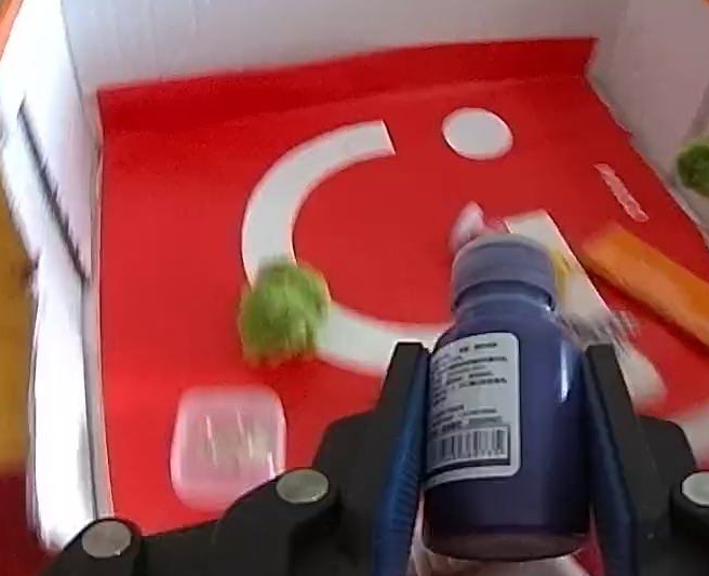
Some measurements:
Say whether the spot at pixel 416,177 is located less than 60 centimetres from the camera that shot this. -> yes
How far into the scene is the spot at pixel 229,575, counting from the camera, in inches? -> 2.8 inches
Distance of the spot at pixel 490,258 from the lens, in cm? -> 12.1 centimetres
